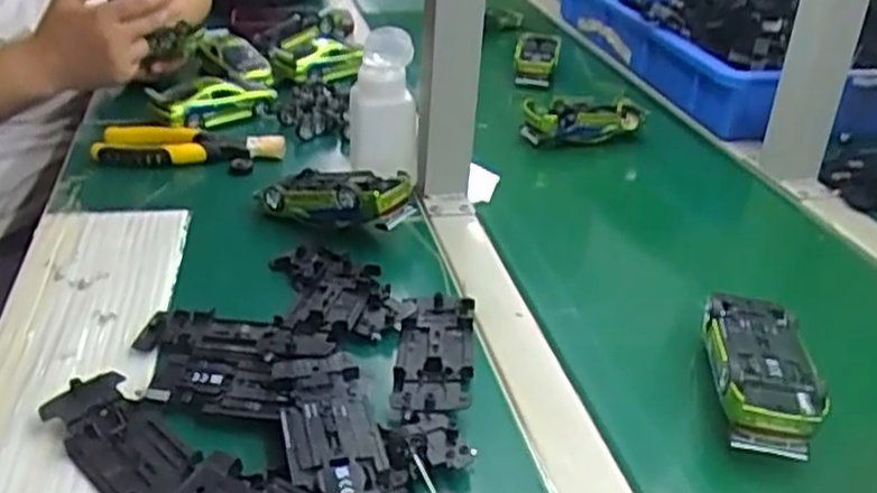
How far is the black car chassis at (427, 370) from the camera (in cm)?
49.2
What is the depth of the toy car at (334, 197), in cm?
65.3
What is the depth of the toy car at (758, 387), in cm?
49.4
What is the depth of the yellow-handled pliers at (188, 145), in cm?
77.0
